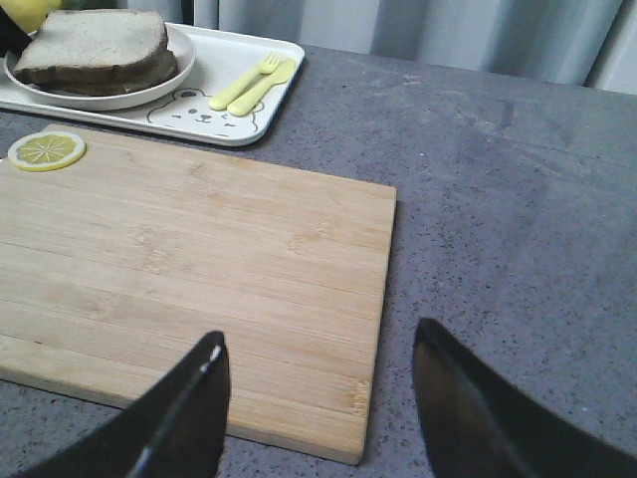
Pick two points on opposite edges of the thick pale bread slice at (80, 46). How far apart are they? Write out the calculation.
Actual size ~ 14.0 cm
Opposite edges: (26, 47), (166, 45)
Apparent size = sqrt((166 - 26)**2 + (47 - 45)**2) = 140 px
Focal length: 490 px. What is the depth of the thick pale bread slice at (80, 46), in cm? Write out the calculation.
Depth = focal length * actual size / apparent size = 490 * 14.0 / 140 = 49.0 cm
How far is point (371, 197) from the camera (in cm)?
41.5
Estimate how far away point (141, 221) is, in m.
0.370
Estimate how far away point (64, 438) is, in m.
0.262
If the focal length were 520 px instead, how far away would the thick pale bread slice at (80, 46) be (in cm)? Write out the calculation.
Depth = focal length * actual size / apparent size = 520 * 14.0 / 140 = 52.0 cm
